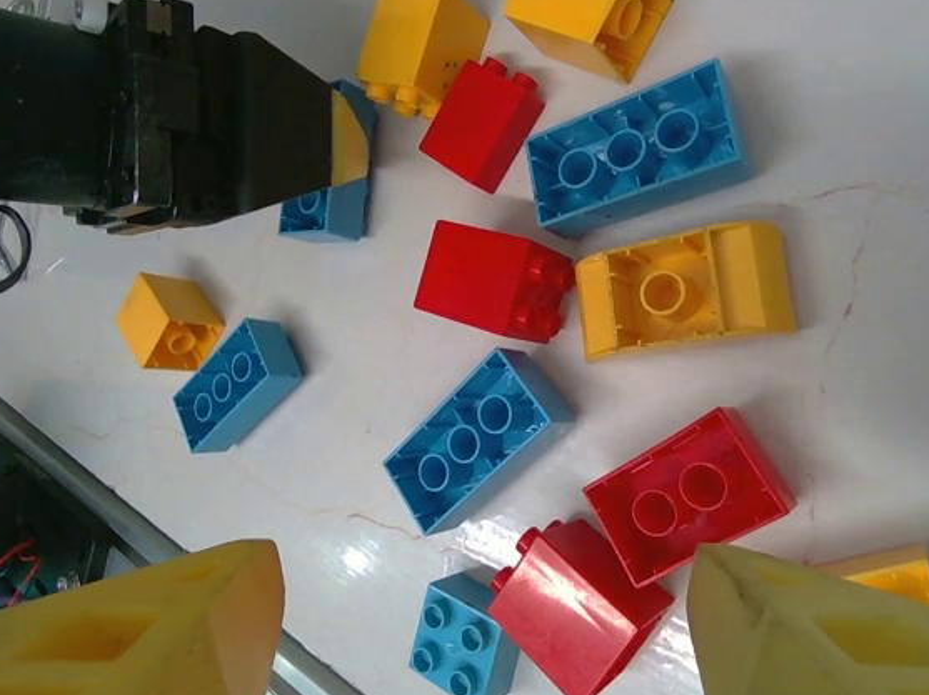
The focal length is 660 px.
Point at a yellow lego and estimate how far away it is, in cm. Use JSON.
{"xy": [426, 30], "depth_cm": 23.5}
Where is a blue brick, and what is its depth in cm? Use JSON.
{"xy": [664, 147], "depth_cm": 19.1}
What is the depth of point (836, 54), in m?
0.189
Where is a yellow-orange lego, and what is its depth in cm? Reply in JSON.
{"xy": [170, 324], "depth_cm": 31.2}
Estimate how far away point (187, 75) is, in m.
0.192
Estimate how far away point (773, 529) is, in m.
0.187
